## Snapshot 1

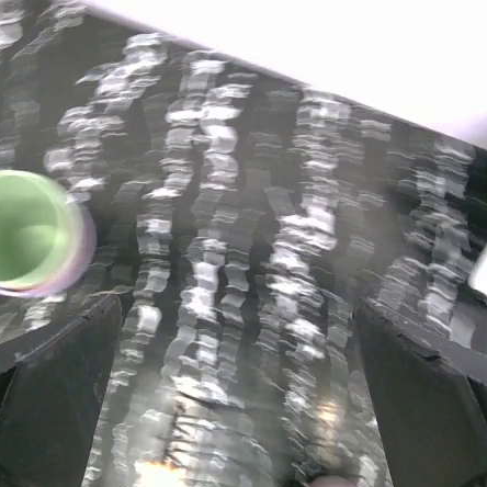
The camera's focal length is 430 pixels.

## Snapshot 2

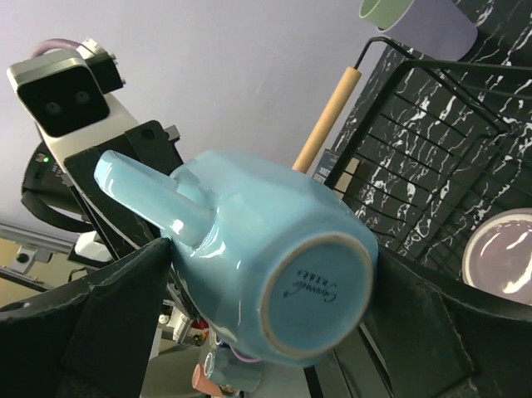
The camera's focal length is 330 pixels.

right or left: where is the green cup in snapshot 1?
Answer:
left
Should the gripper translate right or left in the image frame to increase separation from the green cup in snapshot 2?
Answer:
left
